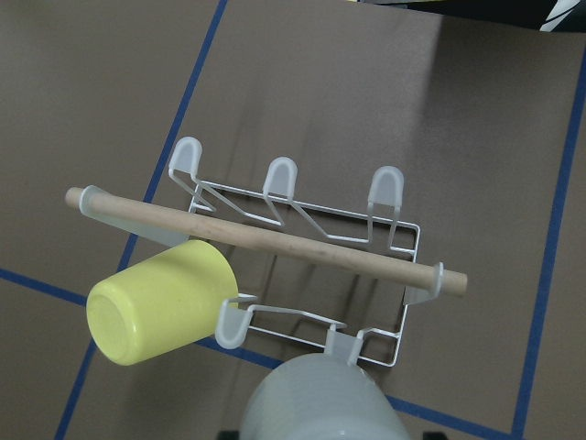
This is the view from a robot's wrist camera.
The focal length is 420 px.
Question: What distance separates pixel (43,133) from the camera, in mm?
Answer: Estimated at 494 millimetres.

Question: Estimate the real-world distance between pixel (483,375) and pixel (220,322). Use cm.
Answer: Just about 25.4 centimetres.

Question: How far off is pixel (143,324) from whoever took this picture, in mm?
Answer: Estimated at 260 millimetres.

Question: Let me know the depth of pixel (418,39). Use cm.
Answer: Around 45.6 centimetres.

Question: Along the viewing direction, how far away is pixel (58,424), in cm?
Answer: Its depth is about 41.3 centimetres.

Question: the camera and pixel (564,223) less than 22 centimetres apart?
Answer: No

